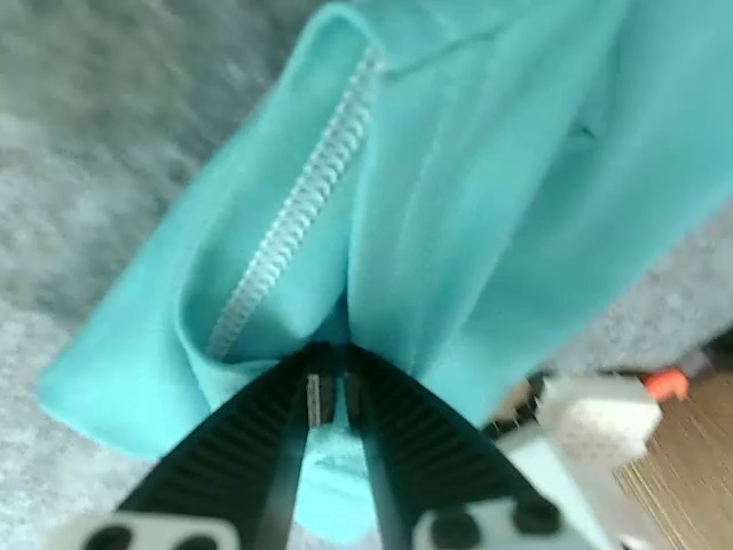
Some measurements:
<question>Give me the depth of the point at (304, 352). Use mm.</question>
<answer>124 mm</answer>
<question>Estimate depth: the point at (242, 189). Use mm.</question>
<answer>105 mm</answer>
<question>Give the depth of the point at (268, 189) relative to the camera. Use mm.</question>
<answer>106 mm</answer>
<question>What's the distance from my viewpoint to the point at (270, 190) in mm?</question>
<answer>106 mm</answer>
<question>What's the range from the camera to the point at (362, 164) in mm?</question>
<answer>103 mm</answer>
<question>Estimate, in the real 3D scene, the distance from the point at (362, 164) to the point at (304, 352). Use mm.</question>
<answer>48 mm</answer>
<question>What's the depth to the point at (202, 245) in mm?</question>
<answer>109 mm</answer>
